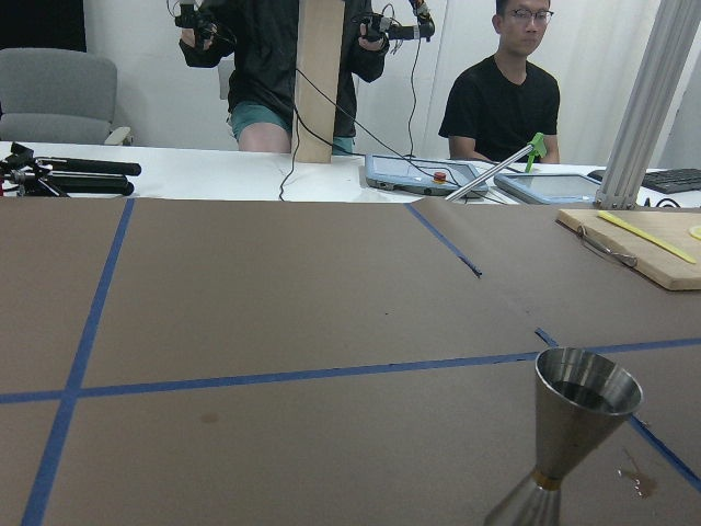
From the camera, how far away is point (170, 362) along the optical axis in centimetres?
39.5

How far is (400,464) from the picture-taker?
0.329 m

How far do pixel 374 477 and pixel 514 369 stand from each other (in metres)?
0.178

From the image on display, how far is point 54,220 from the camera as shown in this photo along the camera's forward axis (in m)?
0.601

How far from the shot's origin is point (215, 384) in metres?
0.378

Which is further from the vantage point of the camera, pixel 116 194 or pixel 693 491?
pixel 116 194

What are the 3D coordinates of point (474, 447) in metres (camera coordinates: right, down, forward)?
(0.085, 0.125, 0.350)

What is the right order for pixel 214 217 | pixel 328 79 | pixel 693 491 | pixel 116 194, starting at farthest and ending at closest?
1. pixel 328 79
2. pixel 116 194
3. pixel 214 217
4. pixel 693 491

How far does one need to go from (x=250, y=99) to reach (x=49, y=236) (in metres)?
1.178

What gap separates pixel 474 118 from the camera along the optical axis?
1.877m

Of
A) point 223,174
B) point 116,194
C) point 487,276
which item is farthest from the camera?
point 223,174

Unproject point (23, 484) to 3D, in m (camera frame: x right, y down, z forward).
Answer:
(-0.184, 0.123, 0.284)

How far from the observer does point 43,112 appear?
2.008 m

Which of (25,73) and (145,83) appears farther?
(145,83)

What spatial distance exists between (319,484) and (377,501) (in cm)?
3.6

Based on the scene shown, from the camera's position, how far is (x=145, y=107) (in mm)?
2335

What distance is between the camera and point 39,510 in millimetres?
272

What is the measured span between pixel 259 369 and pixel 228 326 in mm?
68

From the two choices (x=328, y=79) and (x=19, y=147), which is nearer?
(x=19, y=147)

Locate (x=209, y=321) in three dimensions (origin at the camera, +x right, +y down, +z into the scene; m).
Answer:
(-0.125, 0.049, 0.450)

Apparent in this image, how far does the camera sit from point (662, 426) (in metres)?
0.390

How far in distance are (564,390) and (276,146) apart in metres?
1.323

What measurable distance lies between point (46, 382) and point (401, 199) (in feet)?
2.924
